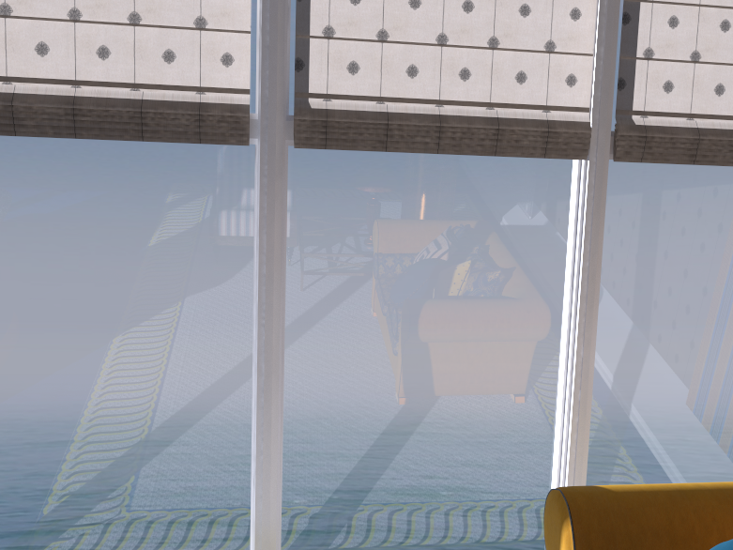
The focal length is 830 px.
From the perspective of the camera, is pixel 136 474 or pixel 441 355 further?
pixel 441 355

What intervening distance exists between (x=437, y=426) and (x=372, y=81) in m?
22.9

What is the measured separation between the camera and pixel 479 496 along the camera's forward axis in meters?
26.0

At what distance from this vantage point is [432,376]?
84.8 feet

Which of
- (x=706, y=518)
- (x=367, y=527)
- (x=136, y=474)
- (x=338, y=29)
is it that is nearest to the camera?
(x=706, y=518)

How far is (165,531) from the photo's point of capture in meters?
24.3

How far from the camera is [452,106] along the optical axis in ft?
12.3

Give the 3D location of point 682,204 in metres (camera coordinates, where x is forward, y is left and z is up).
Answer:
(26.84, -10.44, 2.34)

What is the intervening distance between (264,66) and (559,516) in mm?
2233

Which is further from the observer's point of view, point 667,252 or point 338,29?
point 667,252

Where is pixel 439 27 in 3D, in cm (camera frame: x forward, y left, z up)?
(368, -33, 110)

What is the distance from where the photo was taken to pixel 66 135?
3574 millimetres

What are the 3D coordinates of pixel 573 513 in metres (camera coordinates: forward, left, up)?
(2.40, -0.61, -0.70)

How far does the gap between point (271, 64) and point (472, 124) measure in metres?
0.91

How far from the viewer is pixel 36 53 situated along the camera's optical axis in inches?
139

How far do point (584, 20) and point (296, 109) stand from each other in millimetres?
1376

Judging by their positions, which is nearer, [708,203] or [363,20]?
[363,20]

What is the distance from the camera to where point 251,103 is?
26.4 m

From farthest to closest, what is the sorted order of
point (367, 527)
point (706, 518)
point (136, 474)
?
point (367, 527), point (136, 474), point (706, 518)

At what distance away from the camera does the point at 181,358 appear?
24306mm

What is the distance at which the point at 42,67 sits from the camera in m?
3.54

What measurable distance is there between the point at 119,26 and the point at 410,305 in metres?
22.6

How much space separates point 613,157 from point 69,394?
2191 cm
